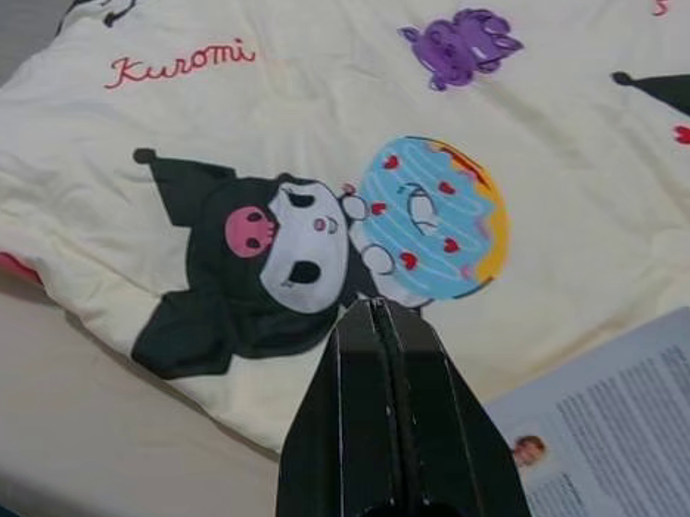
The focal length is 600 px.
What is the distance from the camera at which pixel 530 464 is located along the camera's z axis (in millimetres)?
331

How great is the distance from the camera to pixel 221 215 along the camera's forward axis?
440 mm

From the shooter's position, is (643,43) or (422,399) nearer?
(422,399)

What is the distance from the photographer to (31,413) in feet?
1.370

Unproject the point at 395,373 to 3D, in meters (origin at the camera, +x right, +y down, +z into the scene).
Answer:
(0.007, 0.016, 0.084)

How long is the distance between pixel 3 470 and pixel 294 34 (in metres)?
0.423

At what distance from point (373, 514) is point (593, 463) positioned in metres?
0.302

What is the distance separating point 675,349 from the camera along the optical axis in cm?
33.0

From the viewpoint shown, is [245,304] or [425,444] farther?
[245,304]

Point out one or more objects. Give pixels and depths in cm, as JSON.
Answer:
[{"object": "printed leaflet", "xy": [650, 448], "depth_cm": 32.8}]

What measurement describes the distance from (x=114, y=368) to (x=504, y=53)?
0.410m

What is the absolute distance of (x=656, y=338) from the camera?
0.331 meters

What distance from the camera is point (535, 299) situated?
0.402 m

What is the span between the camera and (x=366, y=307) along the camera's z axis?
10.5 cm

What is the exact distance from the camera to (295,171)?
0.465m

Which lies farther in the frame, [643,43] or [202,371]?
[643,43]

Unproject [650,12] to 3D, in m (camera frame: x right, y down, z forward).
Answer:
(0.274, -0.221, 0.549)

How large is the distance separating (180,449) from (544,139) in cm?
35.1
